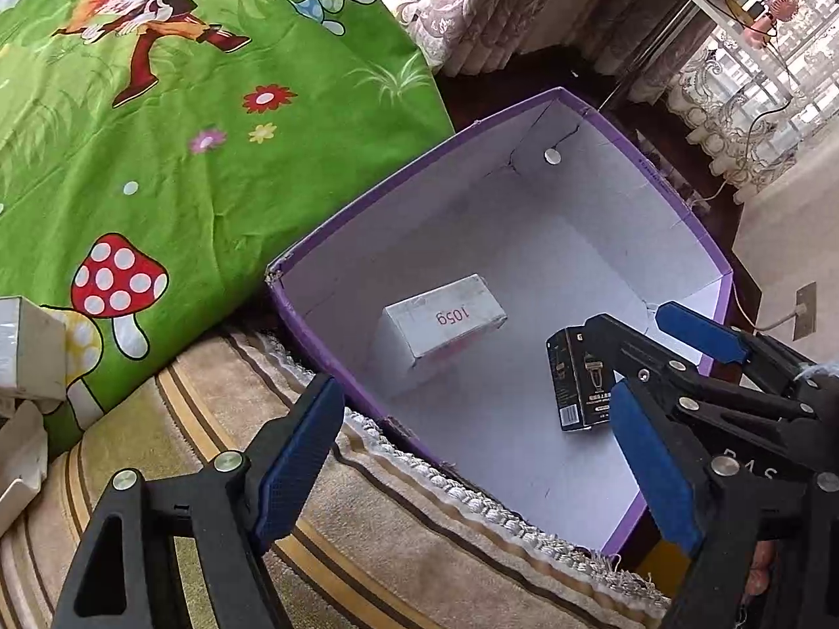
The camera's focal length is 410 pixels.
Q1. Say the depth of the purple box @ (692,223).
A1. about 34cm

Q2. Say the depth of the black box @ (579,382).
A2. about 31cm

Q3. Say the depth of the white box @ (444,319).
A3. about 22cm

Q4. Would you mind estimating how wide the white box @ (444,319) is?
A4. about 3cm

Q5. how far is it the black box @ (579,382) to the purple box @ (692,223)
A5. about 18cm

